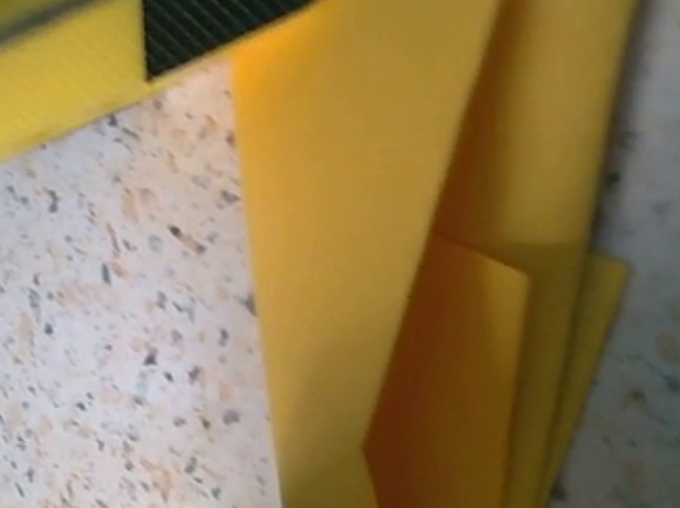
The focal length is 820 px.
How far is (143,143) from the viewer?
114 millimetres

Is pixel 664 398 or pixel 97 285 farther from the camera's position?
pixel 97 285

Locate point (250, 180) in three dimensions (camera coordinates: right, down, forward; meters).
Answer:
(-0.011, -0.009, 0.096)

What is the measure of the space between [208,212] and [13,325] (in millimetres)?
54

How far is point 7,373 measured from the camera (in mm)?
141

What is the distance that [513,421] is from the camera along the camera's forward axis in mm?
81

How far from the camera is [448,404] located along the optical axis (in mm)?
84

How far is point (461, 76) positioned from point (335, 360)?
0.033m

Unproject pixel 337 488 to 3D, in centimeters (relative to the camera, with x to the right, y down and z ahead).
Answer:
(0.0, 2.6, 9.2)

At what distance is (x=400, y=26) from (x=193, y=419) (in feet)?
0.199

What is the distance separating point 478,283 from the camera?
81 mm

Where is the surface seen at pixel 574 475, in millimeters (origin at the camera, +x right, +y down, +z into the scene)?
(22, 21, 81)

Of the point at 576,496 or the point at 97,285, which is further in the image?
the point at 97,285

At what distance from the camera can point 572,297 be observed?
0.077m

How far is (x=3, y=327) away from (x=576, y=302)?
104 mm

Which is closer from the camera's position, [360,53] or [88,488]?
[360,53]

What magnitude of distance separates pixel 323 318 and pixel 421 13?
0.109 ft

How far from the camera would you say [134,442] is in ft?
0.396

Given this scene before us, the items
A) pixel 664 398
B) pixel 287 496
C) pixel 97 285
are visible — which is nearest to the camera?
pixel 664 398

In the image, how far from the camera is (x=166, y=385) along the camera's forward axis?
0.115 m

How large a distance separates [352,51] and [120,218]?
5.0 centimetres

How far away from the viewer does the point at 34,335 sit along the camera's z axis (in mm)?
135

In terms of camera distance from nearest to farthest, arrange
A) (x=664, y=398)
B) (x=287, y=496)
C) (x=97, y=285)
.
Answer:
1. (x=664, y=398)
2. (x=287, y=496)
3. (x=97, y=285)
